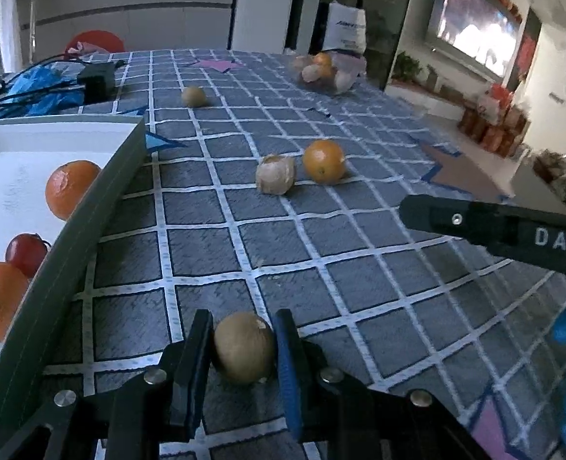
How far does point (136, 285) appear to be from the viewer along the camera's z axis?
0.135 meters

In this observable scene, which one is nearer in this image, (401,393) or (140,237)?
(401,393)

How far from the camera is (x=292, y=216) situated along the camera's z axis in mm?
200

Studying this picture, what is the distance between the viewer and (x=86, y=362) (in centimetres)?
10.0

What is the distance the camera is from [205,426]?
9.6cm

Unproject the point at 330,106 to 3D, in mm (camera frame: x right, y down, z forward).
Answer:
(70, -172, 395)

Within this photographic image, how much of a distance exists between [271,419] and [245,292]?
0.065 m

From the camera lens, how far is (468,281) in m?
0.194

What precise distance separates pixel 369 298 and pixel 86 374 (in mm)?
149

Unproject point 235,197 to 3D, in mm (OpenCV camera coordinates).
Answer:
(-32, -22, 202)

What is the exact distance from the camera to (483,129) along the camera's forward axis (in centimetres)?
255.0

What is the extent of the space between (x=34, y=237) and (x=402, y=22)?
2.626 m

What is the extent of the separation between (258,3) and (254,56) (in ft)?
3.346

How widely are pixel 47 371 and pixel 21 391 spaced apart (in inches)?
0.82

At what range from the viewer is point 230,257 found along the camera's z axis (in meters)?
0.162

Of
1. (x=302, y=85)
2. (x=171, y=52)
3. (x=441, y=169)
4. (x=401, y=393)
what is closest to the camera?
(x=401, y=393)

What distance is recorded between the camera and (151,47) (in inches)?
48.42

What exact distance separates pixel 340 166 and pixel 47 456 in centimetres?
23.5

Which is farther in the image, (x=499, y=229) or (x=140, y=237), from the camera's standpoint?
(x=140, y=237)

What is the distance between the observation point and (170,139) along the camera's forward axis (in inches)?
9.69

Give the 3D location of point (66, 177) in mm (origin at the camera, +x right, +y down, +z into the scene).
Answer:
(-119, -31, 134)

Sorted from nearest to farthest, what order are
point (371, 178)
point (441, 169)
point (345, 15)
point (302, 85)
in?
1. point (371, 178)
2. point (441, 169)
3. point (302, 85)
4. point (345, 15)
